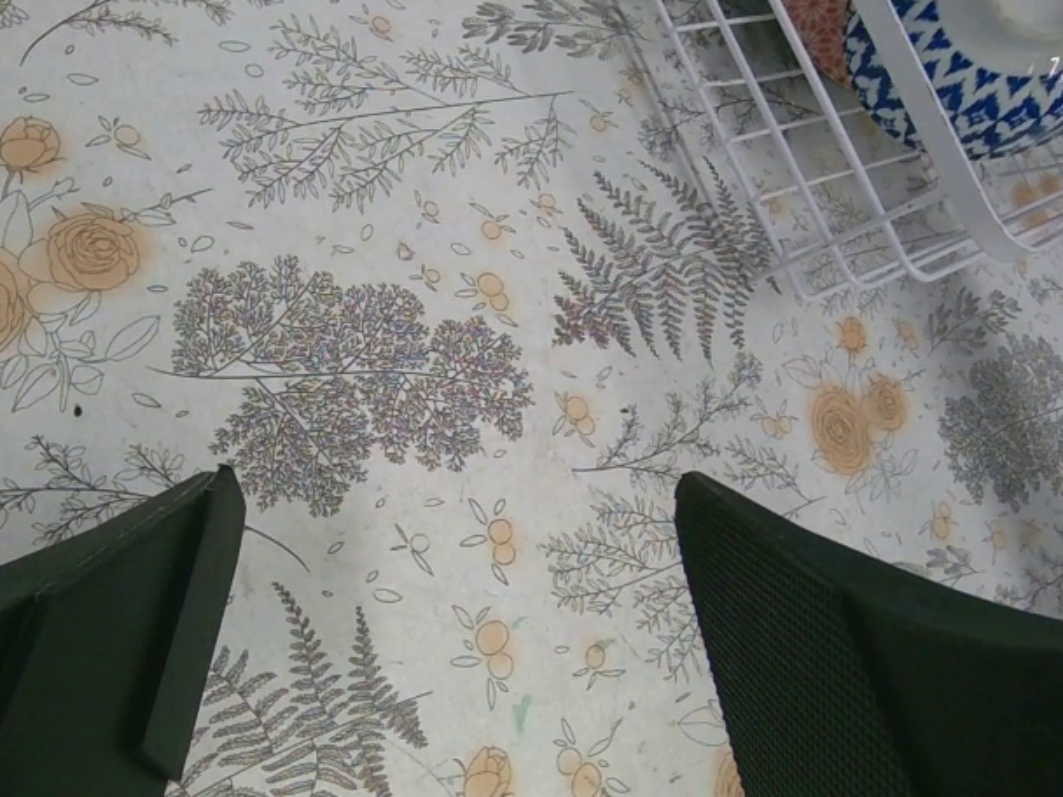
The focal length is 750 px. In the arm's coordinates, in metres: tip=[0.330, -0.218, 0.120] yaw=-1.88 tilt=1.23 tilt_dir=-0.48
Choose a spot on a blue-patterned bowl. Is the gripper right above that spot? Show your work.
Blue-patterned bowl: at (1028, 44)
Spot straight below the gripper: (310, 538)
Error right in the picture ≈ 0.236 m
Error up in the picture ≈ 0.188 m
Picture right, in the arm's axes = (cos(yaw), sin(yaw)) = (cos(-1.88), sin(-1.88)) = (-0.304, -0.953)
Picture up, in the arm's axes = (-sin(yaw), cos(yaw)) = (0.953, -0.304)
Move = error right × picture right + error up × picture up = 0.236 × (-0.304, -0.953) + 0.188 × (0.953, -0.304) = (0.107, -0.282) m
Goal = tip + move = (0.330, -0.218) + (0.107, -0.282) = (0.437, -0.500) m
Length of the move = √(0.107² + (-0.282)²) = 0.302 m
Lined up (within 0.02 m)? 0.302 ≥ 0.02, so no
